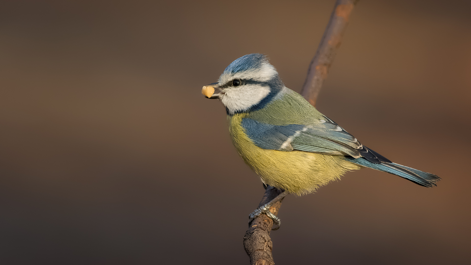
The camera sees the bird seen at column 290, row 134 at a depth of 19 cm.
In this image, the depth of the point at column 257, row 148 is roughly 19 cm.
From the viewpoint of this photo, the point at column 345, row 146 is 18 cm away.
The camera is separated from the point at column 276, row 178 by 19 cm.
The distance between the lens and the point at column 282, row 105 is 19 cm.
